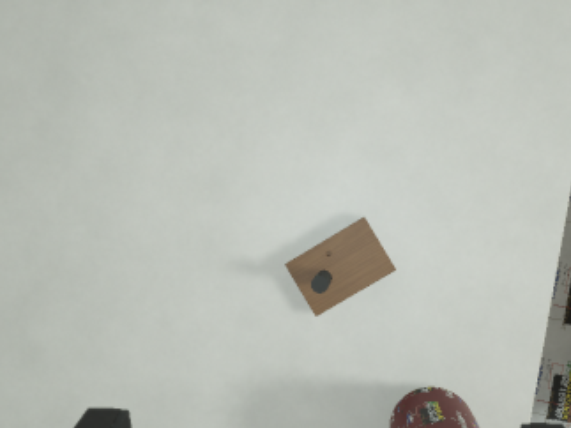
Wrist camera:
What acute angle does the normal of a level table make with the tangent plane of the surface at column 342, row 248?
89 deg

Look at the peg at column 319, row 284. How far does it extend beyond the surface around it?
0.04 m

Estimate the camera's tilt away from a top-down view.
9 deg

